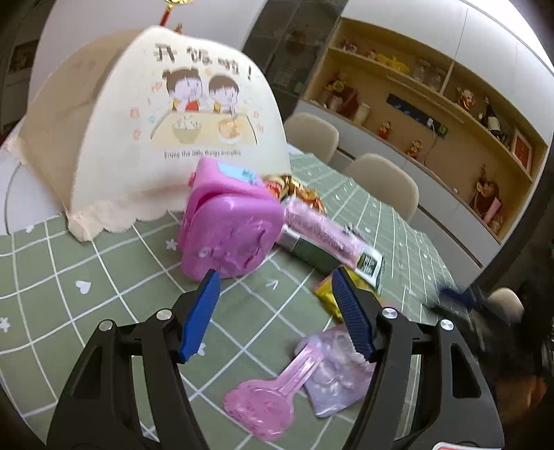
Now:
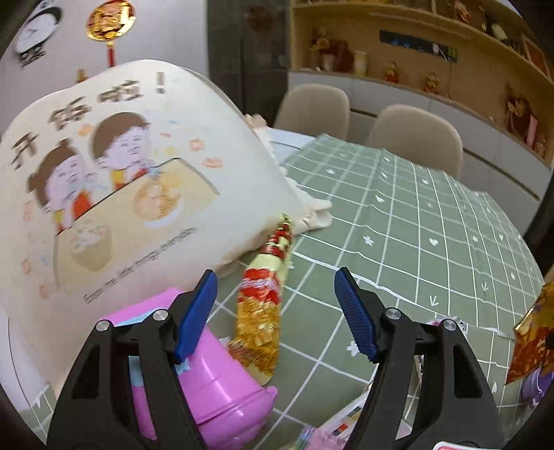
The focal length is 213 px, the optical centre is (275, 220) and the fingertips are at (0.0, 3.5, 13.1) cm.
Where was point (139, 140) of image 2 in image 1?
[233, 96]
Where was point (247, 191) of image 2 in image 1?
[269, 150]
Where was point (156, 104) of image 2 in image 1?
[245, 83]
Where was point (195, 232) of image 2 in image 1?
[239, 155]
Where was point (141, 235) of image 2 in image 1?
[214, 140]
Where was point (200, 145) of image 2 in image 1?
[257, 116]
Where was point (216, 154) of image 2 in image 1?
[263, 124]
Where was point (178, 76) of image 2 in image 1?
[258, 75]
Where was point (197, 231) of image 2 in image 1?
[240, 155]
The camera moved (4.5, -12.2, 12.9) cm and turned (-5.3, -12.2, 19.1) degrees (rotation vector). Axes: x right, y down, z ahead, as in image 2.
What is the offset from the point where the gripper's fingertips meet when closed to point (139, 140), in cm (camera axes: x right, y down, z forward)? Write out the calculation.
Match in image 1: (233, 96)
Lens distortion: too large to triangulate
Estimated depth ≈ 14.1 cm
Right of the camera ≈ -11.3 cm
Down from the camera ≈ -6.6 cm
From the fingertips = (right, down, depth) - fingertips = (-11.3, -6.6, 14.1) - (0.0, 3.5, 13.1) = (-11.3, -10.1, 1.0) cm
Between the fingers? no
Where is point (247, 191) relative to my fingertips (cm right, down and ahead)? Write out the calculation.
Match in image 1: (269, 150)
Lens distortion: too large to triangulate
Estimated depth ≈ 20.1 cm
Right of the camera = (x - centre x) * depth / focal length = (247 - 275) * 20.1 / 213 = -2.6 cm
Down from the camera = (y - centre y) * depth / focal length = (191 - 220) * 20.1 / 213 = -2.7 cm
From the fingertips = (right, down, depth) - fingertips = (-2.6, -2.7, 20.1) - (0.0, 3.5, 13.1) = (-2.6, -6.2, 7.0) cm
Between the fingers? no
